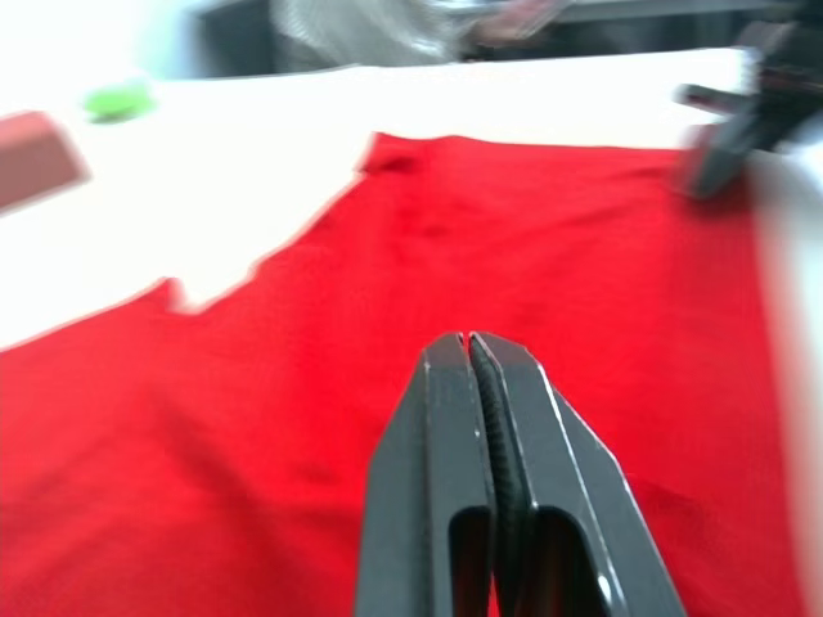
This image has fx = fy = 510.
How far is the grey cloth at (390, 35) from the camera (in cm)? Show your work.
True size ~ 32.8 cm
Endpoints: (280, 35), (466, 35)
Size in the image = 466 - 280 = 186 px
Distance = focal length * true size / size in the image = 510 * 32.8 / 186 = 89.9 cm
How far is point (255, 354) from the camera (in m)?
0.244
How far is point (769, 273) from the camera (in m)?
0.244
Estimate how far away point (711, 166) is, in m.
0.289
